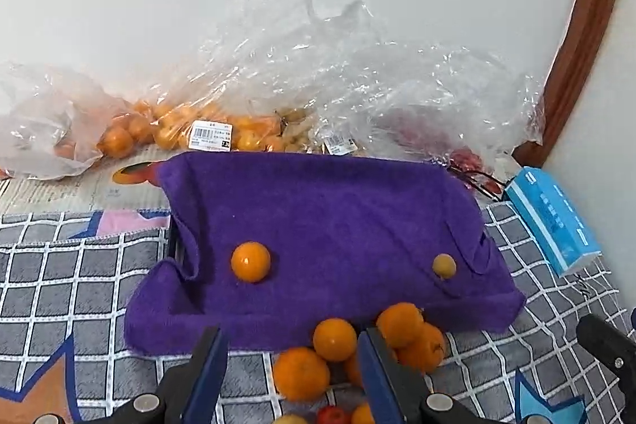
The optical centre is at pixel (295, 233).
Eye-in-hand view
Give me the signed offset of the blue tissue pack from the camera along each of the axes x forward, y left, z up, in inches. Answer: (13.7, -14.0, 0.4)
